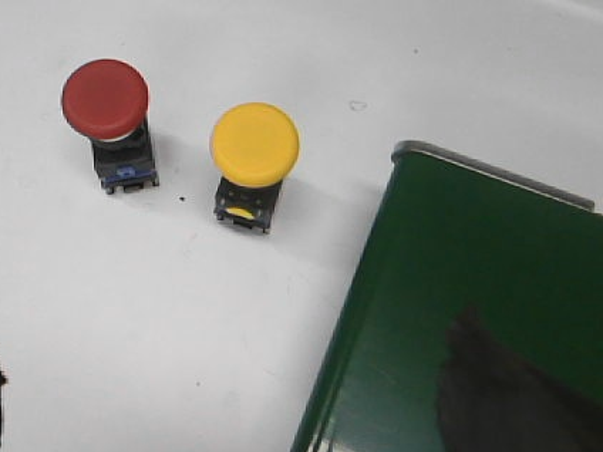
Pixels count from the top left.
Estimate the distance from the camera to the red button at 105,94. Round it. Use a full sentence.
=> From the look of it, the red button at 105,94 is 30 cm from the camera.
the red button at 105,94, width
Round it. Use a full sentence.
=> The estimated width of the red button at 105,94 is 4 cm.
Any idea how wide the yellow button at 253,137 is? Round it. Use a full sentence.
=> In reality, the yellow button at 253,137 is 4 cm wide.
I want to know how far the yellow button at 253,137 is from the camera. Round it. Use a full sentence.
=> The yellow button at 253,137 appears at a camera distance of 30 cm.
